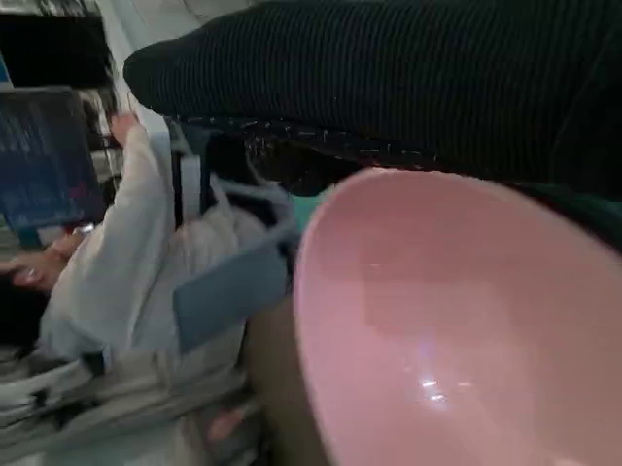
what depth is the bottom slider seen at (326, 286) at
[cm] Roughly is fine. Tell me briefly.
I can't see the bottom slider here.
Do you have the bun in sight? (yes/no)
no
